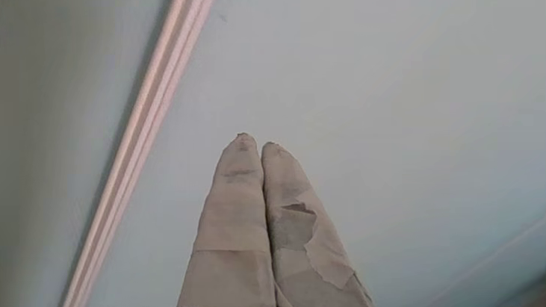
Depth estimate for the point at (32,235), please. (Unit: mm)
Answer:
511
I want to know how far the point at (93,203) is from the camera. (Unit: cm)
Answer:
51.6
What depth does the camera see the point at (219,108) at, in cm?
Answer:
49.2
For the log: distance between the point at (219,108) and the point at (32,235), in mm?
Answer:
258
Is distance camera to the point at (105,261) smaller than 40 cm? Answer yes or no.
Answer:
no
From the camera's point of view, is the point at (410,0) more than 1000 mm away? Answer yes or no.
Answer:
no
